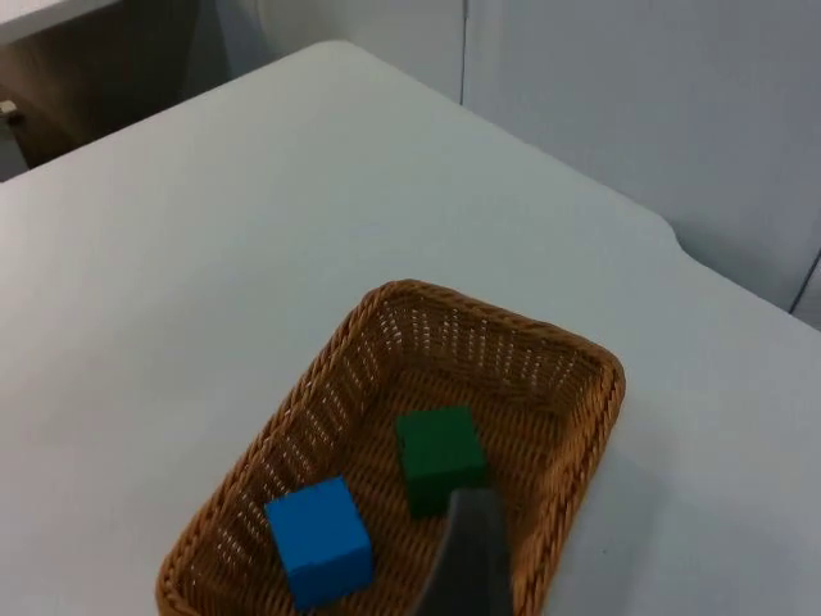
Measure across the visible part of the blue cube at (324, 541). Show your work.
Physical size: about 5.1 cm
Edge pixels: (280, 557), (366, 528)
Apparent size = sqrt((366 - 280)^2 + (557 - 528)^2) = 91 px
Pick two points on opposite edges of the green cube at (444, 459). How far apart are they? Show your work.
Physical size: about 5.2 cm
Edge pixels: (402, 468), (484, 451)
Apparent size = sqrt((484 - 402)^2 + (468 - 451)^2) = 84 px
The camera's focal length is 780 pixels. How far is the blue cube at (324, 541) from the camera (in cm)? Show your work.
Distance from the camera = focal length * physical size / apparent size = 780 * 5.1 / 91 = 43.7 cm
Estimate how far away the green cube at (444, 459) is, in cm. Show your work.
Distance from the camera = focal length * physical size / apparent size = 780 * 5.2 / 84 = 48.3 cm
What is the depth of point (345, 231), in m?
0.731
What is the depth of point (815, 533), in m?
0.521
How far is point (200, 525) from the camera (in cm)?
45.5
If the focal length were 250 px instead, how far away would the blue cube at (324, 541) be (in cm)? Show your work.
Distance from the camera = focal length * physical size / apparent size = 250 * 5.1 / 91 = 14.0 cm
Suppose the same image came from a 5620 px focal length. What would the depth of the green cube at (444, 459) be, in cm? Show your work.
Distance from the camera = focal length * physical size / apparent size = 5620 * 5.2 / 84 = 347.9 cm
